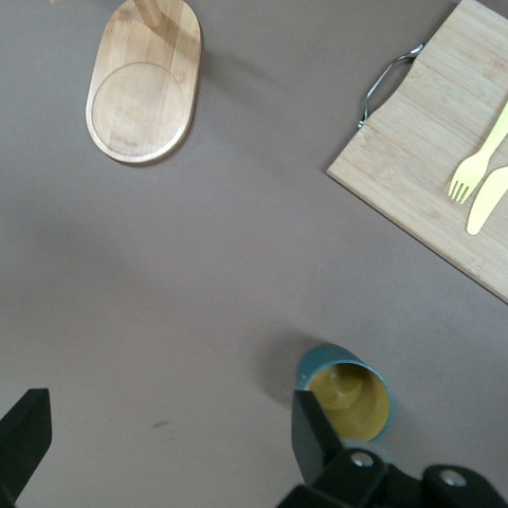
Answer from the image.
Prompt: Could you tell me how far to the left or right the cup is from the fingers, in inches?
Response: Maybe 7.3 inches to the right.

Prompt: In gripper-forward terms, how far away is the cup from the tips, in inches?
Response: The cup: 11.2 inches.

